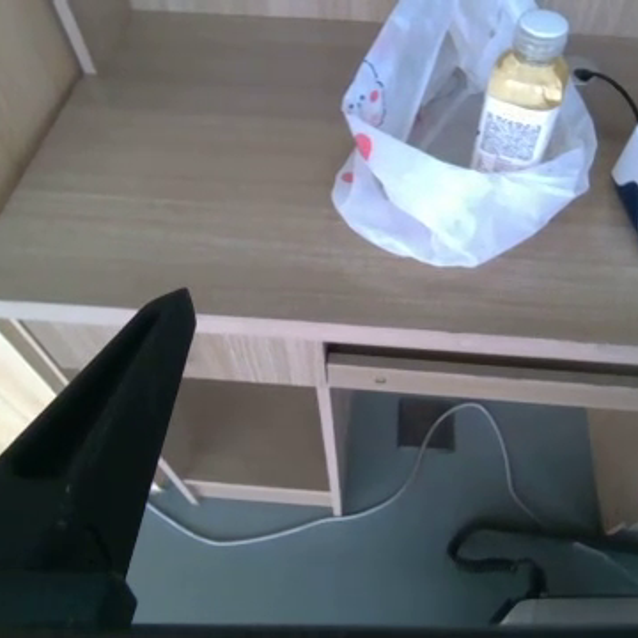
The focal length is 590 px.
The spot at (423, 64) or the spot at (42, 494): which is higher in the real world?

the spot at (42, 494)

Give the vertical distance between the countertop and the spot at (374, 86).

7.1 cm

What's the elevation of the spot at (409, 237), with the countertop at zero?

4.2 cm

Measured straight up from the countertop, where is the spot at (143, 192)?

0.0 cm

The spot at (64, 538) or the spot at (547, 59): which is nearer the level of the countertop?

the spot at (547, 59)

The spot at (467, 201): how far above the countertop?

7.6 cm

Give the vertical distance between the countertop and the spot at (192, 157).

0.0 cm

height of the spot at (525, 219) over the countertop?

4.2 cm

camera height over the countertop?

40.9 cm

